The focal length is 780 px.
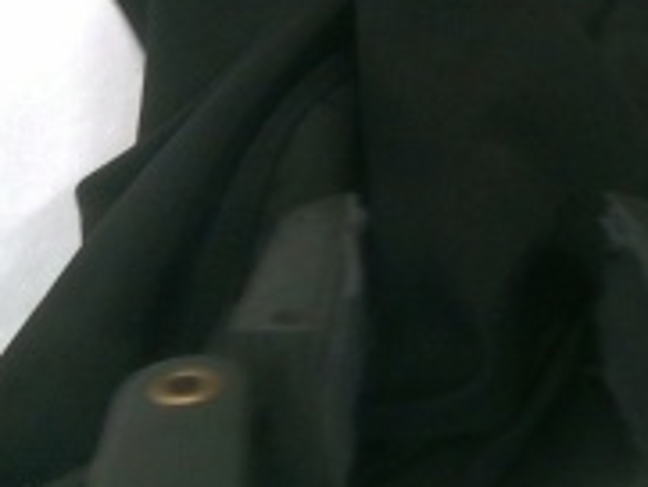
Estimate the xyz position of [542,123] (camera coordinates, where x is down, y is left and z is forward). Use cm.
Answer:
(-2.3, -4.2, 14.4)

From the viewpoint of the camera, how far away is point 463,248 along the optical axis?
0.416 ft

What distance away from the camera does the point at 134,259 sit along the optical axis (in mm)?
130

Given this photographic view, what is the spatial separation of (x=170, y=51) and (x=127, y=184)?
3.4 centimetres

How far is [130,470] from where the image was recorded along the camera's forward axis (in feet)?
0.21

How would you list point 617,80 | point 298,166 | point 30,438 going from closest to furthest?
point 30,438 < point 298,166 < point 617,80

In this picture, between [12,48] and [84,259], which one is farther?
[12,48]

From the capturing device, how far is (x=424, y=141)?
0.449 ft

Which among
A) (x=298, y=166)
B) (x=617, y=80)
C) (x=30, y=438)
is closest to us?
(x=30, y=438)

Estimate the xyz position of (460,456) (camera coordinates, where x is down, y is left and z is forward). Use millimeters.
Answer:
(34, -22, 122)

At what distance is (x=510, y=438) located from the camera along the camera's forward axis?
123 millimetres

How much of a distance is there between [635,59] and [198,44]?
0.10 meters

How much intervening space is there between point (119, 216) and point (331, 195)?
0.117 ft

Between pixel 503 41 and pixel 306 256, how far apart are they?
82mm

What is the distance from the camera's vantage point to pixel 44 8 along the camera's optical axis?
189mm

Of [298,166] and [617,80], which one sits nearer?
[298,166]

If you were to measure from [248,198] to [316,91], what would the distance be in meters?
0.03

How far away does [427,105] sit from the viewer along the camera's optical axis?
0.14 meters

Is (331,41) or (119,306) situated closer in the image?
(119,306)

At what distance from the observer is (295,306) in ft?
0.27

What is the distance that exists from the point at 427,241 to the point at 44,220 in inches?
3.21

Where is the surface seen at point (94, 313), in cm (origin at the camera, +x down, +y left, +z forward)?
(1.1, 3.5, 12.4)

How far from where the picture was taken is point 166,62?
0.544 feet
